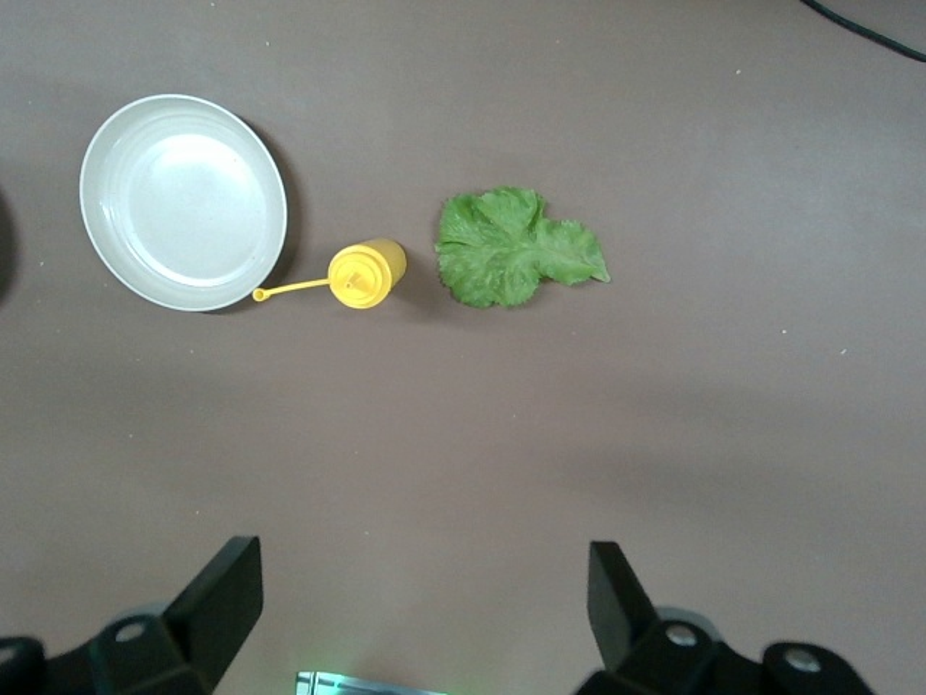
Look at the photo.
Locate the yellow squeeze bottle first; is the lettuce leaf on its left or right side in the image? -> Right
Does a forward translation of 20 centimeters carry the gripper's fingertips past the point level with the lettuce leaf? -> No
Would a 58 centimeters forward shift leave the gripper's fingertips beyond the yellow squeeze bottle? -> Yes
